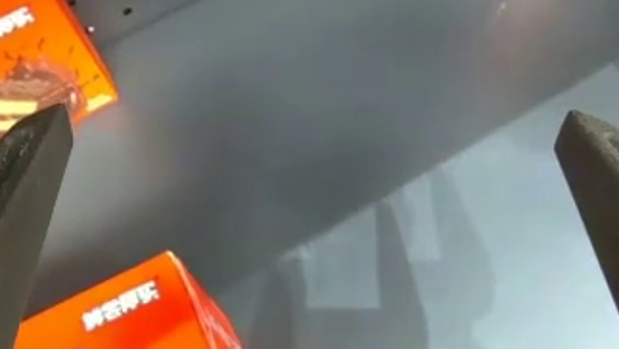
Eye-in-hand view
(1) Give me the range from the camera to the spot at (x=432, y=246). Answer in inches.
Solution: about 11.6 in
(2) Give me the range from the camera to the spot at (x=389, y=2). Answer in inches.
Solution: about 14.3 in
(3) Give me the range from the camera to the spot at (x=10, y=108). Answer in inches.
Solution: about 12.2 in
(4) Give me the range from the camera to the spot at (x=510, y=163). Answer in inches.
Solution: about 12.3 in
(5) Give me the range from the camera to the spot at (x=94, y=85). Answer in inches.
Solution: about 13.1 in
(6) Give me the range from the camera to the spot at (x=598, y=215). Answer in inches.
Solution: about 4.6 in
